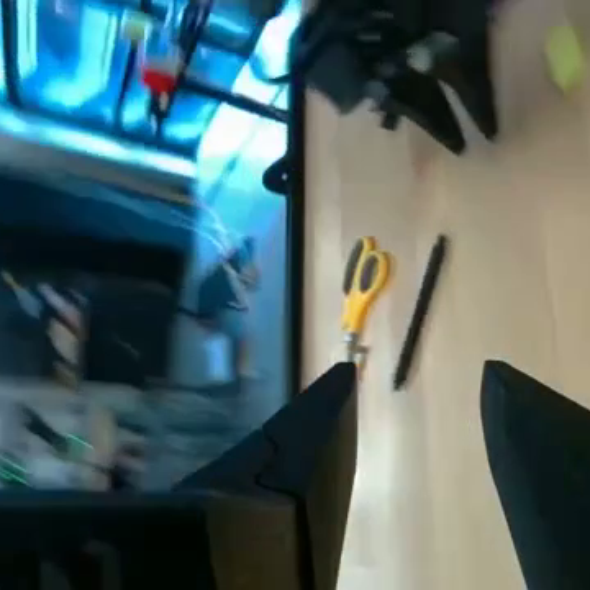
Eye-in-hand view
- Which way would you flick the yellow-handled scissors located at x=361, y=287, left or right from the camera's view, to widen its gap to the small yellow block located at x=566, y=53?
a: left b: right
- a
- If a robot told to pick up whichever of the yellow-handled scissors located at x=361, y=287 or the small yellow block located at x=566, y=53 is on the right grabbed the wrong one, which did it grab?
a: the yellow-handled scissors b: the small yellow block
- a
